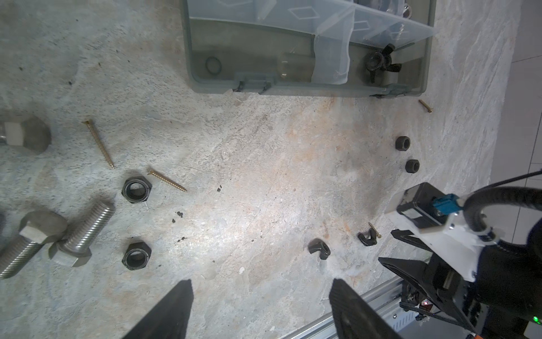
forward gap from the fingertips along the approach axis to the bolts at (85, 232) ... 61 millimetres
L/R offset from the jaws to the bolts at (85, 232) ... left: 142 millimetres
